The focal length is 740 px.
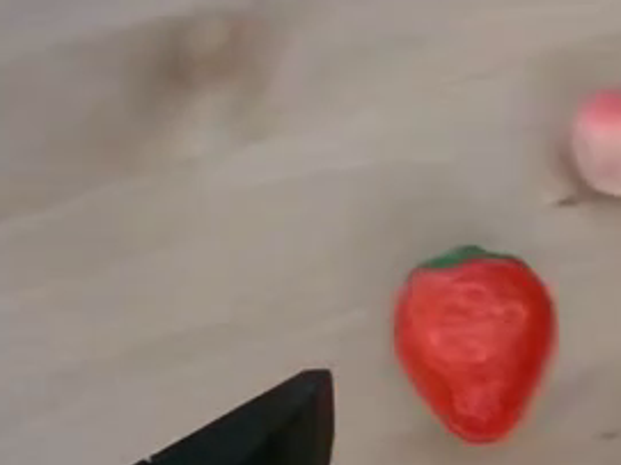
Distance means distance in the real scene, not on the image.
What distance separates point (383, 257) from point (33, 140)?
0.107m

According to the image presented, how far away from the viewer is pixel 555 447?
0.203 meters

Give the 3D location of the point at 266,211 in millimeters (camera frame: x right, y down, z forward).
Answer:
(-12, -6, 224)

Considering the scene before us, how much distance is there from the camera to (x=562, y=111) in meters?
0.218

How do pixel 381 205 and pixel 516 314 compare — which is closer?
pixel 516 314

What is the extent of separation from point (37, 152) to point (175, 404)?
0.274 ft

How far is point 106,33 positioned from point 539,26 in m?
0.130

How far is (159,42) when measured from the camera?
0.772ft

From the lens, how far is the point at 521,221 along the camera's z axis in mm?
214

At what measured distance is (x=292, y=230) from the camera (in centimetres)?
22.2

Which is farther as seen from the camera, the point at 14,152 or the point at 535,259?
the point at 14,152

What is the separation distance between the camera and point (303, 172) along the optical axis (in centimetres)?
22.4

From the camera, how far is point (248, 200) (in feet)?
0.738

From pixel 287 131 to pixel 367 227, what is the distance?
37 mm

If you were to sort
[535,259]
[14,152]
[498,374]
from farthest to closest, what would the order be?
1. [14,152]
2. [535,259]
3. [498,374]

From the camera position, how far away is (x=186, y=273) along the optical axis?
8.81 inches

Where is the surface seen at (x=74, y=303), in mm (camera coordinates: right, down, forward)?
(-65, 21, 226)

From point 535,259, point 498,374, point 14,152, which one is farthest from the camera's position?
point 14,152

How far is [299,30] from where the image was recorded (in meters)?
0.231

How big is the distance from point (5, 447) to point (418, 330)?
0.124 m

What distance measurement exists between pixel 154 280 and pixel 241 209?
3.2cm

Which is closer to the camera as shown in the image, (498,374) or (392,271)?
(498,374)

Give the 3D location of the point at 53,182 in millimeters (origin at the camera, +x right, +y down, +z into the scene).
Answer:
(-72, -14, 232)
